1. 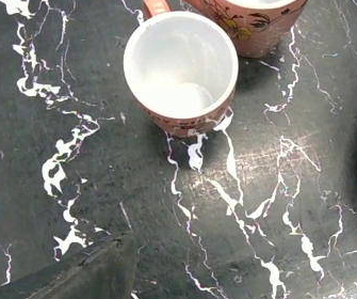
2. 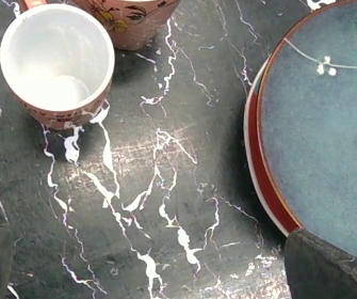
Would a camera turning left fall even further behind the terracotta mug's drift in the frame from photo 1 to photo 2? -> No.
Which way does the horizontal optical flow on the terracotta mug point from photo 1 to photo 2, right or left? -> Left.
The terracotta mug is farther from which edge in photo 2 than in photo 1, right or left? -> Right.
